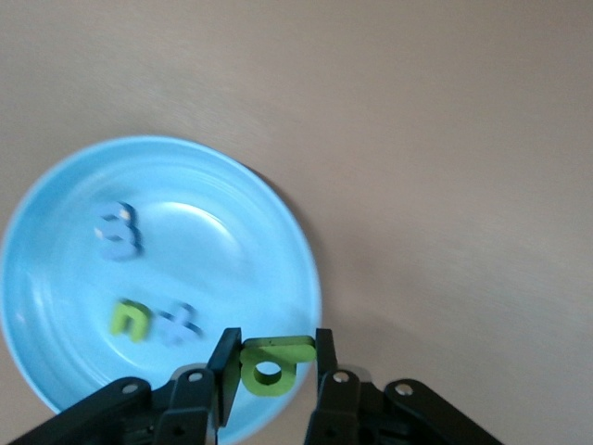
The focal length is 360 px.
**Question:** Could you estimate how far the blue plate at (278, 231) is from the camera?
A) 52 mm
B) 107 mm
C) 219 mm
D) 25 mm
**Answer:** C

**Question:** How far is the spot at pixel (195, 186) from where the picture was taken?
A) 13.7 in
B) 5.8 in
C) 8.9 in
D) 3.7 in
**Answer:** C

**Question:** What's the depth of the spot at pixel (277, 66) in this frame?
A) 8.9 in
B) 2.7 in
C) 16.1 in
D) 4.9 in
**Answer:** A

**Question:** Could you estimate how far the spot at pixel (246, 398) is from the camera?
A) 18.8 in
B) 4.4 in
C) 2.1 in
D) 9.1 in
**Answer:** D

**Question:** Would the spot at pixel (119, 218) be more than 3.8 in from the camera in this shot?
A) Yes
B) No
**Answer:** A

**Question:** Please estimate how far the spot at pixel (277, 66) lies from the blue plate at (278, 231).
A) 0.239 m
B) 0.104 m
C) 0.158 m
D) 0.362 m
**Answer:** B

